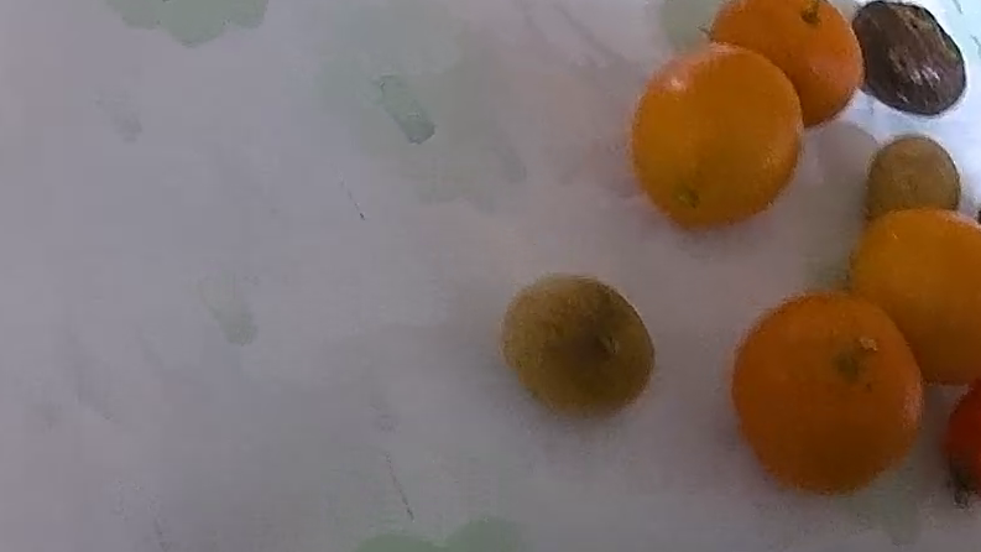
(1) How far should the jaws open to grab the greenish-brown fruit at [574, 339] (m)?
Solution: roughly 0.024 meters
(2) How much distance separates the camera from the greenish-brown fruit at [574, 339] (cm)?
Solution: Approximately 12.7 centimeters.
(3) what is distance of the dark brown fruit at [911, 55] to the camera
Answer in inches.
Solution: That's 6.4 inches.
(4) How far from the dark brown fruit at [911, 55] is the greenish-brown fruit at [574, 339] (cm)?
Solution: Around 14.3 centimeters, point to point.
